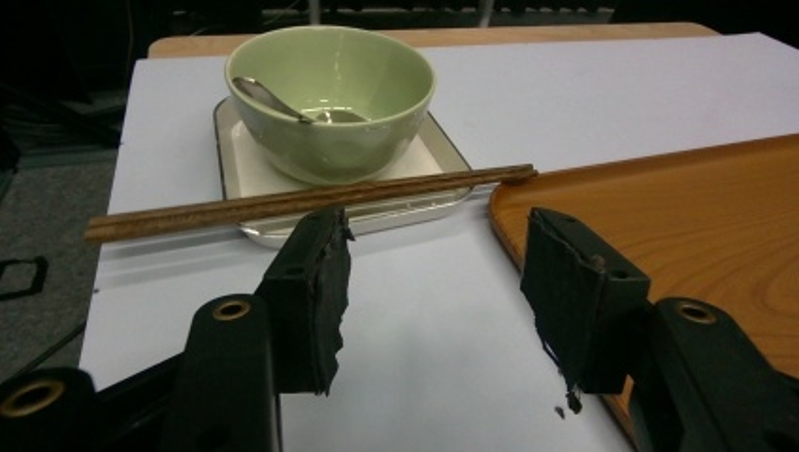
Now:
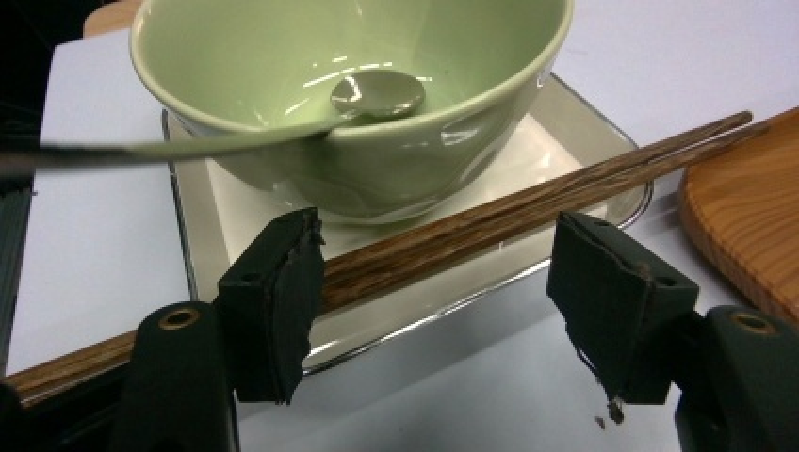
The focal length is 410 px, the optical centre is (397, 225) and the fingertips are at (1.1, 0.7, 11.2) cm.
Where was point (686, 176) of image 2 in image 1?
[495, 191]
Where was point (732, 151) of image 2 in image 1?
[525, 185]
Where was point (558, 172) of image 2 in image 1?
[426, 173]
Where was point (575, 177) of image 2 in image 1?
[432, 177]
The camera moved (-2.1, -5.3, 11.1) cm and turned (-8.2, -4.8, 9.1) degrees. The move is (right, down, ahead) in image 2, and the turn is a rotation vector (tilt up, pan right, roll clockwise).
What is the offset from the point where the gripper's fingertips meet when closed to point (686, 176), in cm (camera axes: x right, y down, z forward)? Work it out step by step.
In image 1: (495, 191)
Lens distortion: small
Corrected for the turn = (495, 191) rotated by (8.2, 4.8, -9.1) degrees = (523, 111)
Disparity in x = 523 - 686 = -163 px
Pixels from centre = 523 - 397 = 126 px
Depth = (focal length * move right - pixels from centre * move ahead) / disparity = (410 * (-2.1) - 126 * 11.1) / (-163) = (-861 - 1398.6) / (-163) = -2259.6 / (-163) = 13.9 cm
Right of the camera = (x - centre x) * depth / focal length = (686 - 397) * 13.9 / 410 = 9.8 cm
Down from the camera = (y - centre y) * depth / focal length = (176 - 225) * 13.9 / 410 = -1.7 cm
From the fingertips = (right, down, depth) - fingertips = (9.8, -1.7, 13.9) - (1.1, 0.7, 11.2) = (8.7, -2.4, 2.7) cm
Would closing now pinch that exact spot? no
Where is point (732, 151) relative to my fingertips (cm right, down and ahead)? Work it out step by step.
In image 1: (525, 185)
Lens distortion: small
Corrected for the turn = (525, 185) rotated by (8.2, 4.8, -9.1) degrees = (555, 99)
Disparity in x = 555 - 732 = -177 px
Pixels from centre = 555 - 397 = 158 px
Depth = (focal length * move right - pixels from centre * move ahead) / disparity = (410 * (-2.1) - 158 * 11.1) / (-177) = (-861 - 1753.8) / (-177) = -2614.8 / (-177) = 14.8 cm
Right of the camera: about 12.3 cm
Down from the camera: about -2.7 cm
From the fingertips = (right, down, depth) - fingertips = (12.3, -2.7, 14.8) - (1.1, 0.7, 11.2) = (11.2, -3.4, 3.6) cm
Would closing now pinch that exact spot? no
